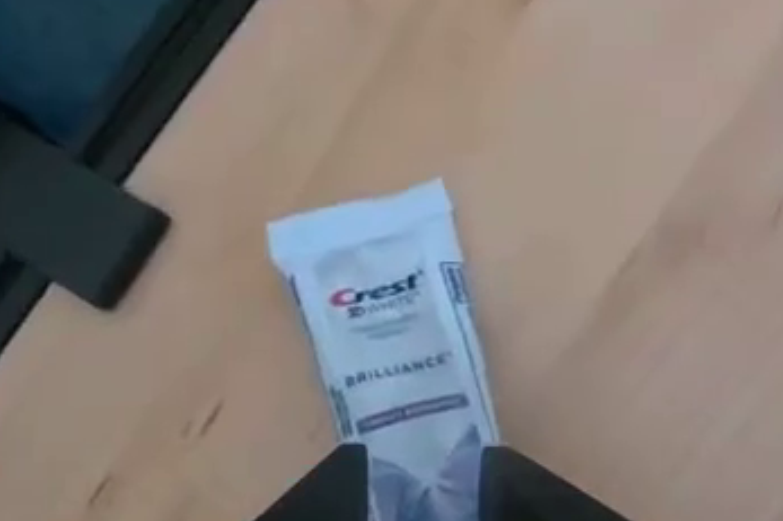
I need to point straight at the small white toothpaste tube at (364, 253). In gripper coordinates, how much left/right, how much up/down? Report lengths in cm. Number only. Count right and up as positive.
(-1, 2)

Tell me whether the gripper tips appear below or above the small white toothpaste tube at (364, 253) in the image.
below

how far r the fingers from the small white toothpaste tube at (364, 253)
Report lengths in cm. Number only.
5

